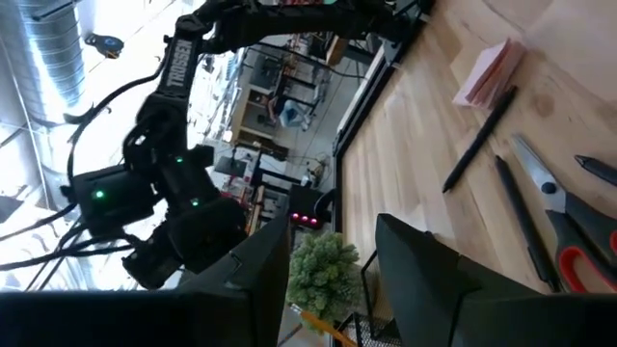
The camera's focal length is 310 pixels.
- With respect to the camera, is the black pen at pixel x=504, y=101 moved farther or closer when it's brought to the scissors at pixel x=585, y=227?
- closer
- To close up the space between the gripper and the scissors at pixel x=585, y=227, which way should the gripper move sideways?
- right
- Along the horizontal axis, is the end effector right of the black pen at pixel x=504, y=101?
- no
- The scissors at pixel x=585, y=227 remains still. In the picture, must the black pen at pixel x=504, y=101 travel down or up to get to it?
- down
